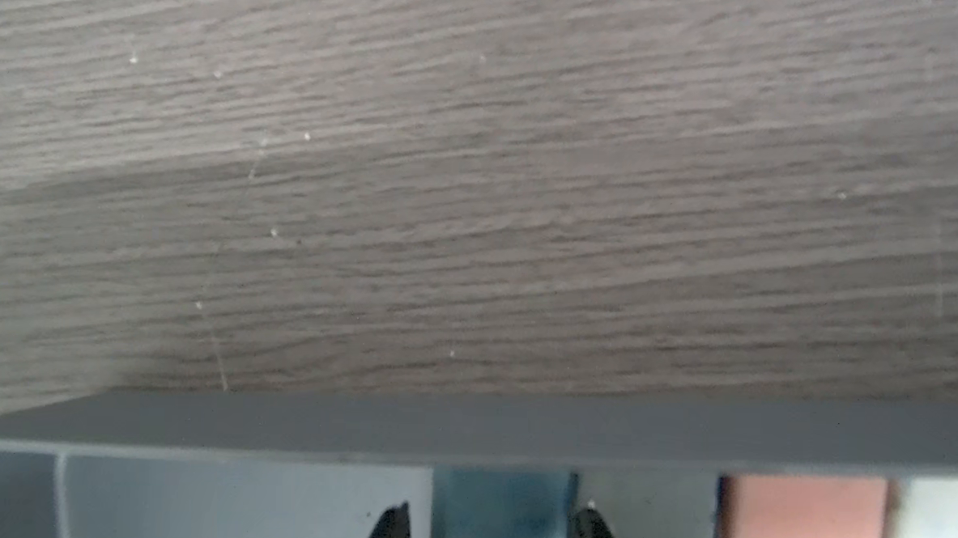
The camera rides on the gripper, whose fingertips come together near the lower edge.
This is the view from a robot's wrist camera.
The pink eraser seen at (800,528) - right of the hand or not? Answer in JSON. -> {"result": true}
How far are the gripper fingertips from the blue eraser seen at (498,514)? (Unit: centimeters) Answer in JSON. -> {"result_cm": 0.6}
